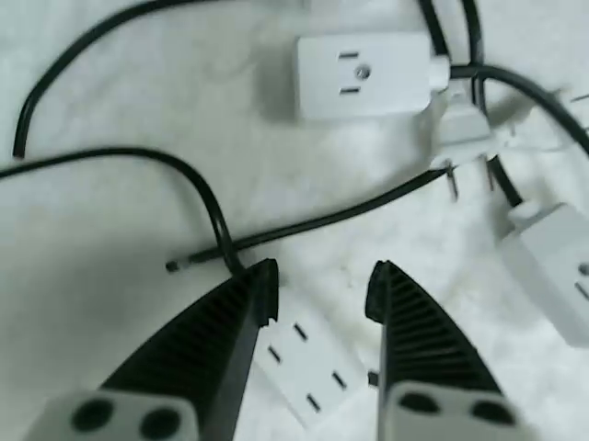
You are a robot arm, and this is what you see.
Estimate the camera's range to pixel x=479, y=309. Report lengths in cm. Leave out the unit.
17.3
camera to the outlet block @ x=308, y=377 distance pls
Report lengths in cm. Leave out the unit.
15.5
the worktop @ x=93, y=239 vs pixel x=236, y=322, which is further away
worktop @ x=93, y=239
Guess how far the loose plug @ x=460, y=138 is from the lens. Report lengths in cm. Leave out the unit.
15.4
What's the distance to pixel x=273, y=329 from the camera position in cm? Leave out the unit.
15.4
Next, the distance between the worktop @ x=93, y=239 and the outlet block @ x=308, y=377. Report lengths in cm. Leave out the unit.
9.8
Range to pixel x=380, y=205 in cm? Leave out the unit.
16.6
